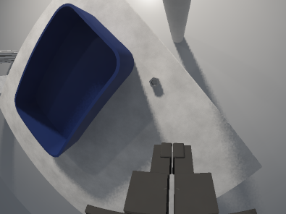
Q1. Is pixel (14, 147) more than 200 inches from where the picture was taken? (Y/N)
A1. N

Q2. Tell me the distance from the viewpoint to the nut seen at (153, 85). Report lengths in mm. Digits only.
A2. 320

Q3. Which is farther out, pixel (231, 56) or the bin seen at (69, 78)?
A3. pixel (231, 56)

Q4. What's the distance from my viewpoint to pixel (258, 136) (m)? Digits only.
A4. 1.159

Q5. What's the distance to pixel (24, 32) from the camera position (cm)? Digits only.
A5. 142.5

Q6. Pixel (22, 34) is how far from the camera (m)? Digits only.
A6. 1.440

